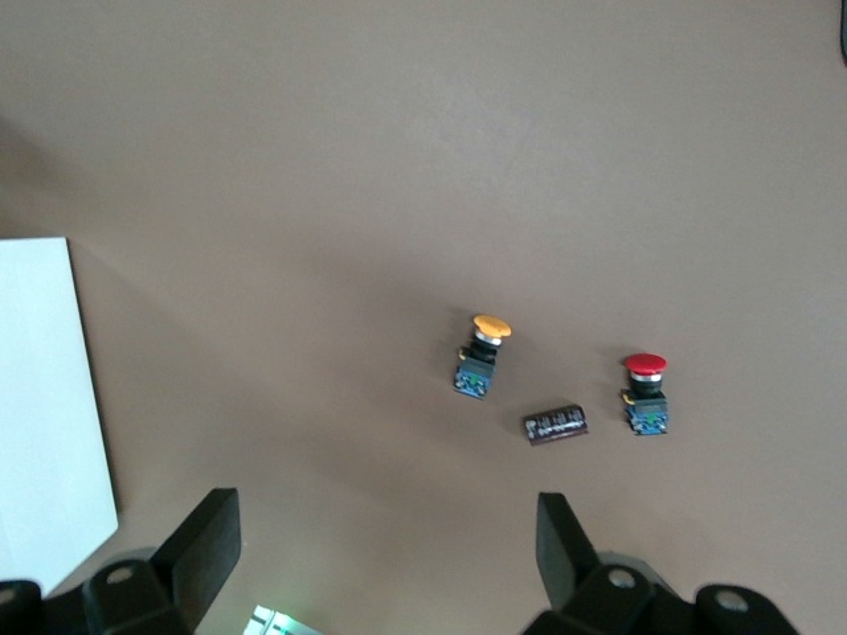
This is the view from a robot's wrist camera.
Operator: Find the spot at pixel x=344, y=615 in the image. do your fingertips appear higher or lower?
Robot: higher
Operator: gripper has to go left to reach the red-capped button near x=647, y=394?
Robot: no
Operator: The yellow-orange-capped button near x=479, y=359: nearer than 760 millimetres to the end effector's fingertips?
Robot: yes
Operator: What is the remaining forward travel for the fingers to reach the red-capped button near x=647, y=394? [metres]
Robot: 0.34
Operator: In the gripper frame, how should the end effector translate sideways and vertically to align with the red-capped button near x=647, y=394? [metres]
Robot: 0.24 to the right, then 0.06 down
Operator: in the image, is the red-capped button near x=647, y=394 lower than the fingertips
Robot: no
